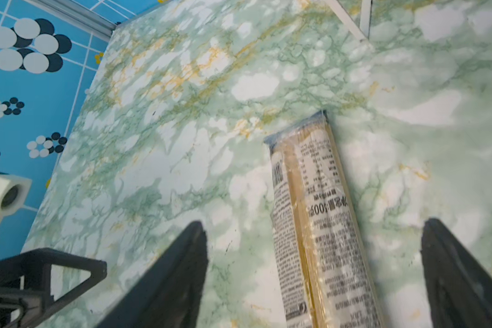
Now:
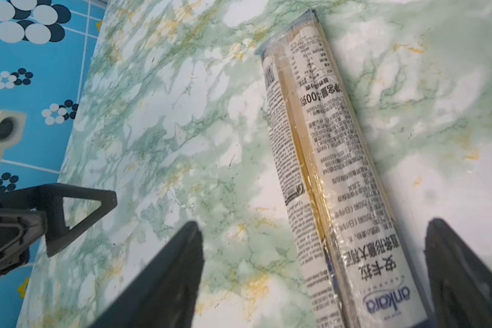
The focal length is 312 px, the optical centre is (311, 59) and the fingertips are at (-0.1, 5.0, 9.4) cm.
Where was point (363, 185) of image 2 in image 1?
[365, 315]
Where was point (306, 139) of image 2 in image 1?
[312, 254]
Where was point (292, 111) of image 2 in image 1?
[299, 219]
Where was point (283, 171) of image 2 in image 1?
[286, 283]
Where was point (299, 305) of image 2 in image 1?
out of view
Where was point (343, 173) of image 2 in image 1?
[346, 298]
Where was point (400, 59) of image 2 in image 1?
[405, 180]
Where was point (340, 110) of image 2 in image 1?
[346, 227]
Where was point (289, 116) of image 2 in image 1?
[296, 224]
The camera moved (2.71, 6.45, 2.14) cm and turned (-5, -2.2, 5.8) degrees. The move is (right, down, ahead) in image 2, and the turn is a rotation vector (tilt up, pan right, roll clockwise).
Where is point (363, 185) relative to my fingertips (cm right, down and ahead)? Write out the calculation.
Match in image 1: (365, 315)
Lens distortion: small, but non-square pixels can throw off triangulation
Depth by eye ≈ 20.8 cm
Right of the camera ≈ 3.5 cm
Down from the camera ≈ 7.8 cm
Offset = (right, down, depth) - fingertips = (3.5, 7.8, 20.8) - (-0.1, 5.0, 9.4) = (3.6, 2.8, 11.4) cm
Would closing now pinch that exact spot? no
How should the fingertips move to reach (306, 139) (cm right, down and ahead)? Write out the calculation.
Match in image 1: (312, 254)
Lens distortion: small, but non-square pixels can throw off triangulation
Depth by eye ≈ 23.6 cm
Right of the camera ≈ -0.4 cm
Down from the camera ≈ 5.7 cm
Offset = (right, down, depth) - fingertips = (-0.4, 5.7, 23.6) - (-0.1, 5.0, 9.4) = (-0.3, 0.7, 14.2) cm
Would closing now pinch that exact spot? no
